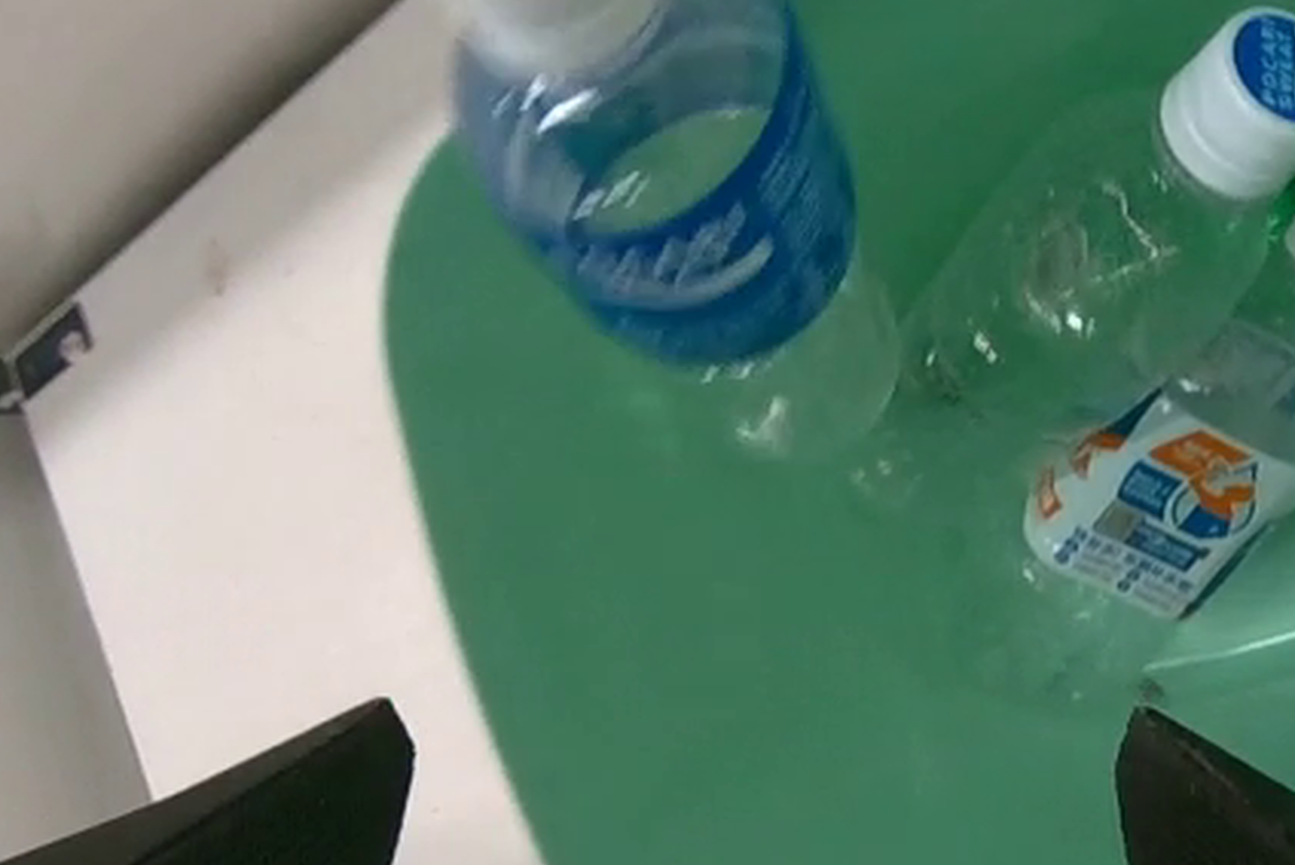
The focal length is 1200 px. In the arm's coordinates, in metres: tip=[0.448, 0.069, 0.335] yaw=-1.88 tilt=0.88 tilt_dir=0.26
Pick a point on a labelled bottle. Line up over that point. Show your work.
Labelled bottle: at (649, 139)
Going straight down, the gripper lands at: (1236, 530)
Error right in the picture: about -0.045 m
Error up in the picture: about 0.079 m
Picture right, in the arm's axes = (cos(yaw), sin(yaw)) = (cos(-1.88), sin(-1.88)) = (-0.304, -0.953)
Picture up, in the arm's axes = (-sin(yaw), cos(yaw)) = (0.953, -0.304)
Move = error right * picture right + error up * picture up = -0.045 * (-0.304, -0.953) + 0.079 * (0.953, -0.304) = (0.089, 0.019) m
Goal = tip + move = (0.448, 0.069) + (0.089, 0.019) = (0.537, 0.088) m
Length of the move = sqrt(0.089^2 + 0.019^2) = 0.091 m
Already lined up (within 0.02 m)? 0.091 >= 0.02, so no
